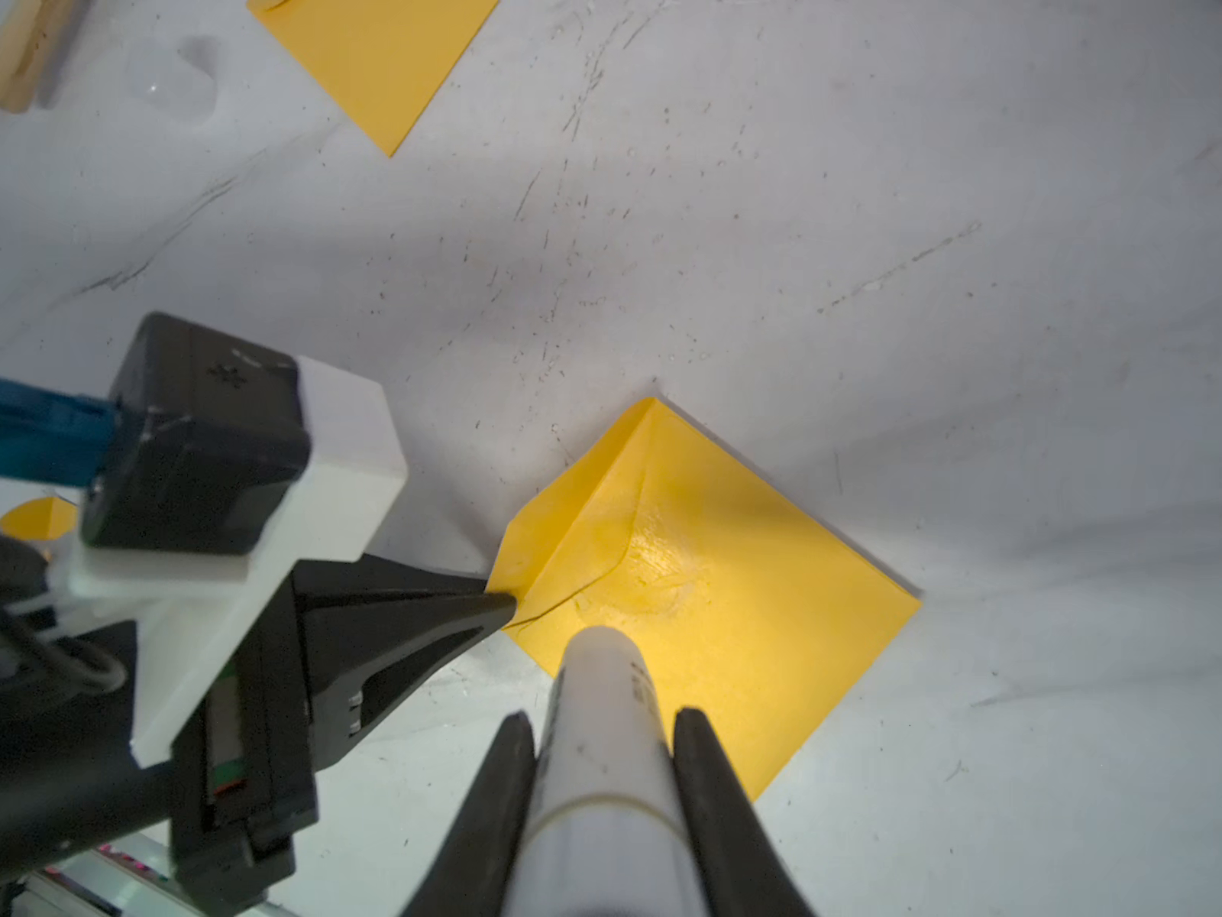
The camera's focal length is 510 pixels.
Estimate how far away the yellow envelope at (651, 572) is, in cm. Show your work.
Physical size: about 12.8 cm
Edges: (544, 490), (830, 709)
Size in the image = sqrt((830 - 544)^2 + (709 - 490)^2) = 360 px
Distance from the camera = focal length * physical size / size in the image = 510 * 12.8 / 360 = 18.1 cm
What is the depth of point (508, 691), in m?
0.22
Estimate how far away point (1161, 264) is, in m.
0.15
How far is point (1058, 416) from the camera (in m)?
0.16
